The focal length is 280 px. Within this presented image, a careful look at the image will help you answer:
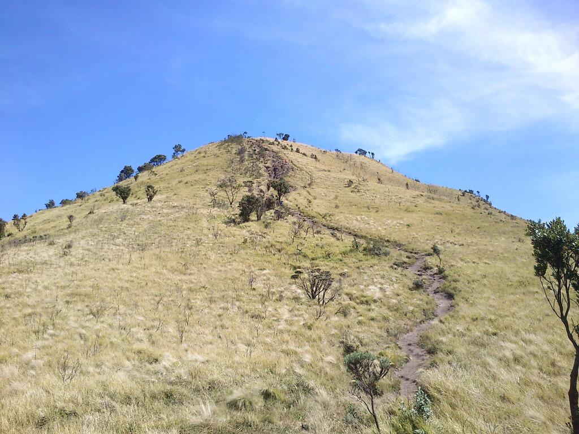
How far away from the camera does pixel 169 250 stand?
82.2 ft

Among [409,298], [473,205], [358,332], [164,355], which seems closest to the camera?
[164,355]

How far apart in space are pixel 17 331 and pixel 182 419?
10.3m

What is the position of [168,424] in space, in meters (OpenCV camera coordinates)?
(-2.61, 4.47, 6.01)

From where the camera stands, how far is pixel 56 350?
10.2 metres

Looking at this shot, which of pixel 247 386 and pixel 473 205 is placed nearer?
pixel 247 386

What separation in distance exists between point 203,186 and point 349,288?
119 ft

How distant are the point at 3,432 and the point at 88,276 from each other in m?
14.9

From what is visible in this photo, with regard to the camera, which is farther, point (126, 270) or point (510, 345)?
point (126, 270)

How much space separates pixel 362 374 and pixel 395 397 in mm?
1839

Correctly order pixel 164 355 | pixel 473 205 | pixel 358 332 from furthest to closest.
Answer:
1. pixel 473 205
2. pixel 358 332
3. pixel 164 355

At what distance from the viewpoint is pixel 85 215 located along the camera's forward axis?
39.7 m

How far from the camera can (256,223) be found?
117 ft

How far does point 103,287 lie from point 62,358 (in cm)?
801

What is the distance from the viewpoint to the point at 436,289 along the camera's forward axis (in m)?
21.1

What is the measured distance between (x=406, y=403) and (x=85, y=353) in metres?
10.9

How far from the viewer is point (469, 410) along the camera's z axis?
21.8 ft

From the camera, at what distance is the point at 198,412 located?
666 centimetres

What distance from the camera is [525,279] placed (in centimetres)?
2169

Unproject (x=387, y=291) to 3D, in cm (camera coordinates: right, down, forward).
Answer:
(705, 542, 2017)

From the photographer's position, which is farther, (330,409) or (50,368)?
(50,368)

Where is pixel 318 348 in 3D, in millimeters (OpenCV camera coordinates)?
(1272, 5767, 12188)

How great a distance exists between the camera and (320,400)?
784cm
